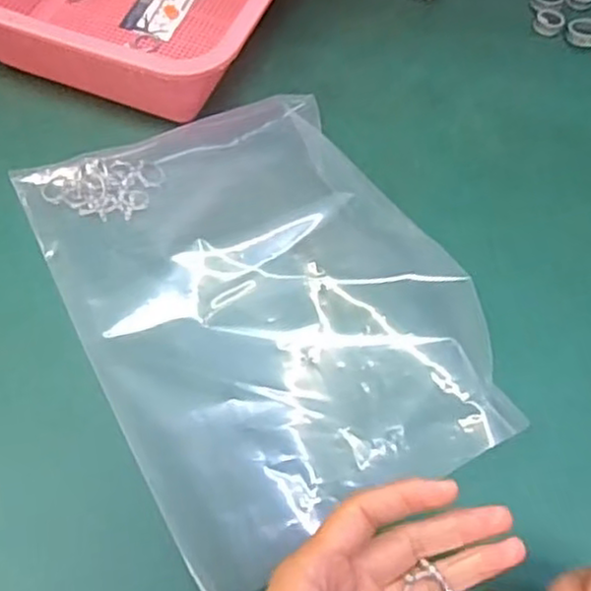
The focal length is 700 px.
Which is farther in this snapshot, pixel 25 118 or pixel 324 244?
pixel 25 118

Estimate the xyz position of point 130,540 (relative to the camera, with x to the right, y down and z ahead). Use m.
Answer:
(-0.081, 0.119, 0.338)

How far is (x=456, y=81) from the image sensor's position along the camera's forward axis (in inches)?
21.79

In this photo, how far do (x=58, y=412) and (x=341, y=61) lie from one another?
1.149 feet

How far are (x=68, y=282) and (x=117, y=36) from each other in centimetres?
23.0

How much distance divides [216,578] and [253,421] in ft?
0.264

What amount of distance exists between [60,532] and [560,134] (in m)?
0.437

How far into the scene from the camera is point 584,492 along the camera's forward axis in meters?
0.393

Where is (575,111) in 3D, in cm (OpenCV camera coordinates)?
(21.1, -14.0, 55.3)

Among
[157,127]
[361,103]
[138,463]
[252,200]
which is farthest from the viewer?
[361,103]

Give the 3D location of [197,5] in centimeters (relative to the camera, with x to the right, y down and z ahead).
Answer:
(-8.1, -23.9, 56.2)

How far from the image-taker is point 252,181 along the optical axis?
447 mm

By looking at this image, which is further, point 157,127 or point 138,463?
point 157,127

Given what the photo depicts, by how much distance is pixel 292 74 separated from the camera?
1.771ft

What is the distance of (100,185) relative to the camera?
445 mm

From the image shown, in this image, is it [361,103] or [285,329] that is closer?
[285,329]

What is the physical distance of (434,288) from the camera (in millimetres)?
402

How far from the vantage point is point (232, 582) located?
335mm

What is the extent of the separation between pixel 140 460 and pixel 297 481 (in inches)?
3.20

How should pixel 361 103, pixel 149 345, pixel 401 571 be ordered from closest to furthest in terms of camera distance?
1. pixel 401 571
2. pixel 149 345
3. pixel 361 103

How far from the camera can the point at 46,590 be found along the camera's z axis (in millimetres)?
326

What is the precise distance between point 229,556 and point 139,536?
0.148 ft

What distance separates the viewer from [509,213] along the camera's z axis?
0.490 m
